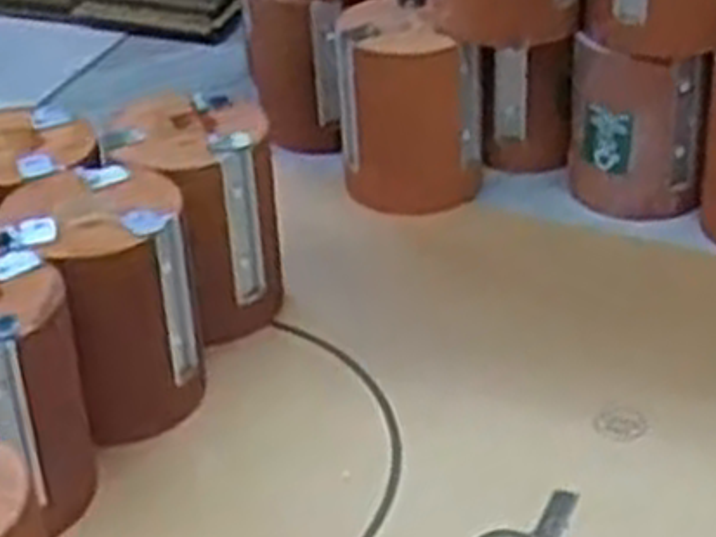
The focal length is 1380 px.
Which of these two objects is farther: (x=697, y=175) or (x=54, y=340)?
(x=697, y=175)

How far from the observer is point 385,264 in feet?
2.410

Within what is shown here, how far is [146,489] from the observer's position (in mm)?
585

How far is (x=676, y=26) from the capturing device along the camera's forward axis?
0.700 metres

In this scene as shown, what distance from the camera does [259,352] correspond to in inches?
26.09

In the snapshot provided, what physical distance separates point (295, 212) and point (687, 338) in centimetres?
22.2

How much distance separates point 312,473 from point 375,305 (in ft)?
0.465

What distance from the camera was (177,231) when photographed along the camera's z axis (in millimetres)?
596

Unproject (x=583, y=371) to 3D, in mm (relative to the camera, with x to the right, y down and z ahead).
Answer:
(110, 50, 671)

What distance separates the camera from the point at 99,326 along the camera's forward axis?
577 millimetres

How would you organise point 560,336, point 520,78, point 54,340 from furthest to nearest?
point 520,78
point 560,336
point 54,340

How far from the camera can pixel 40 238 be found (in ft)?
1.898

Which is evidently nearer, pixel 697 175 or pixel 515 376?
pixel 515 376

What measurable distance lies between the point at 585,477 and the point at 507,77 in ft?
0.912

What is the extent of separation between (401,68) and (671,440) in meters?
0.248

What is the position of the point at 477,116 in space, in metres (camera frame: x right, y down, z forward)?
(0.067, -0.085, 0.770)

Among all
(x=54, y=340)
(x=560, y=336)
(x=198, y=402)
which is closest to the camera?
(x=54, y=340)

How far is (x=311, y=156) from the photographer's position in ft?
2.678

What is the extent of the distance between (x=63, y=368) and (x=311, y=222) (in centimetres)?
22.8

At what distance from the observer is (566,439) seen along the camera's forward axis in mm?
605

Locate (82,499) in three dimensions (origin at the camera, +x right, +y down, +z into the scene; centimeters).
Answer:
(-11.4, 9.6, 57.6)

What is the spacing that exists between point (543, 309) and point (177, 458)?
21.6 centimetres

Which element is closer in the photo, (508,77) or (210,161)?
(210,161)
